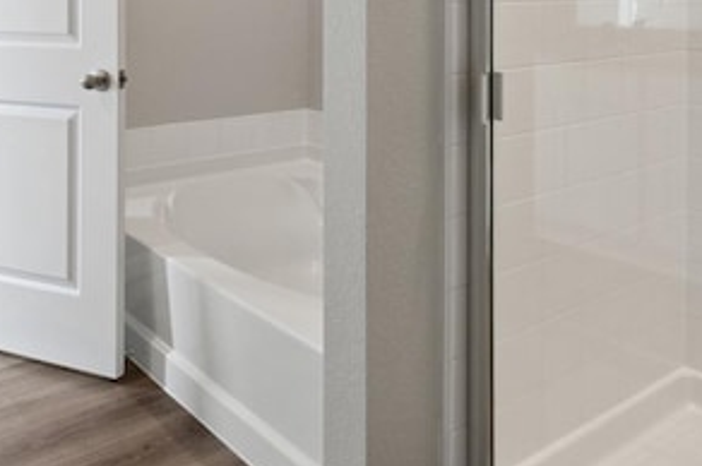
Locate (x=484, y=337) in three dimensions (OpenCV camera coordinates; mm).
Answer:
(264, 205, 1788)

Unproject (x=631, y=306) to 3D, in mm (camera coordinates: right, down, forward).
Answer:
(680, 172, 2192)

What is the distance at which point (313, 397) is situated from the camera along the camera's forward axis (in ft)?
6.46

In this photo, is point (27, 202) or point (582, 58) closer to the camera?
point (582, 58)

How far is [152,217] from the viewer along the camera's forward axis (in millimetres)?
2836

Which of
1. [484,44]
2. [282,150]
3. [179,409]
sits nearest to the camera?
[484,44]

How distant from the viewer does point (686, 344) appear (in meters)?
2.31

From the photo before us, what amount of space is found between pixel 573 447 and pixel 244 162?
190 centimetres

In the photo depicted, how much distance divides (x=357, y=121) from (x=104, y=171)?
1.24m

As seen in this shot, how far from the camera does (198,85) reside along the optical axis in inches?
130

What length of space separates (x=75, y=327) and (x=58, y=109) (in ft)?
2.24

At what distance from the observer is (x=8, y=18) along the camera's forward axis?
2.62m

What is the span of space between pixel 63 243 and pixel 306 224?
0.95m

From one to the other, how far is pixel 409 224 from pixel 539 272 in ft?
1.30

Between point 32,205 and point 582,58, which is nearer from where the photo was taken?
point 582,58

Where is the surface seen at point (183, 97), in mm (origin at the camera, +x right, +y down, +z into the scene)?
(-652, -529, 3272)

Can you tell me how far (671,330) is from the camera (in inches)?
89.8

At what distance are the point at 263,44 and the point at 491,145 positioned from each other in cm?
197

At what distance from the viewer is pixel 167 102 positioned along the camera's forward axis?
3.23 m

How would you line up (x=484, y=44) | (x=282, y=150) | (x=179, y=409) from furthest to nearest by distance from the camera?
1. (x=282, y=150)
2. (x=179, y=409)
3. (x=484, y=44)

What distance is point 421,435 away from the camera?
5.77 feet

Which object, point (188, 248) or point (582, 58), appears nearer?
point (582, 58)

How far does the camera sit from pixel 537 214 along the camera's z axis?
74.0 inches
